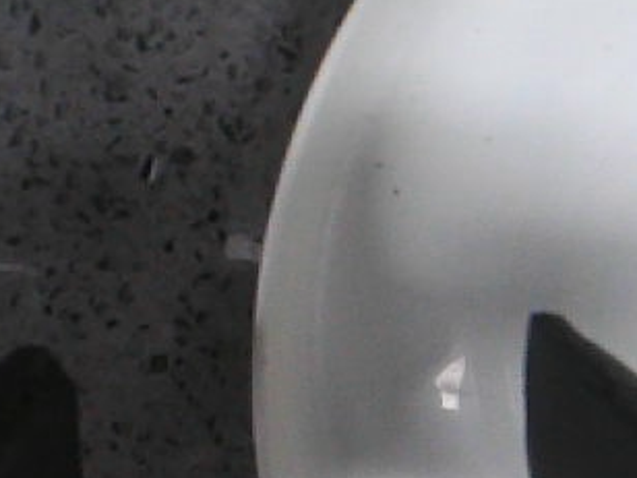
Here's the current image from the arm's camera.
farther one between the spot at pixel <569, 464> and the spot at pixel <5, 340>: the spot at pixel <5, 340>
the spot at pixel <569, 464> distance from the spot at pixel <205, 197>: 64 mm
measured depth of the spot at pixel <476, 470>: 157 mm
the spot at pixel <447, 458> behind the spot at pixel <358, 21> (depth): 28 mm
